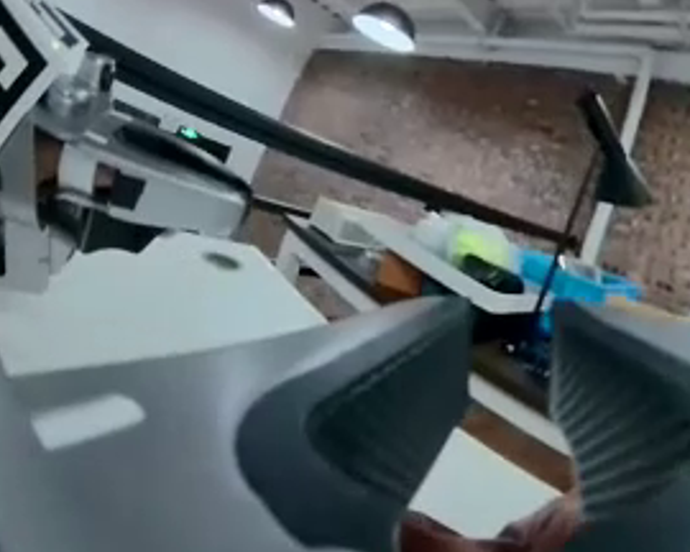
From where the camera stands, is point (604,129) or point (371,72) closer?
point (604,129)

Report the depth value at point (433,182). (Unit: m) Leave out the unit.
3.61

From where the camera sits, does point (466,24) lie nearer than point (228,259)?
no

